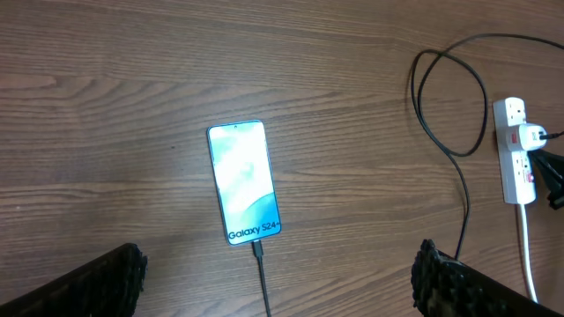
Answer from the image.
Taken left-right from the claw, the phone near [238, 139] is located 59 mm to the left.
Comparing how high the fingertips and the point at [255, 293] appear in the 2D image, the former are higher.
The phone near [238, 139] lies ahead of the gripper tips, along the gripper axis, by 282 mm.
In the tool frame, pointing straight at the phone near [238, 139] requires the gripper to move down.
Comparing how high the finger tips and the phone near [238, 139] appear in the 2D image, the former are lower.
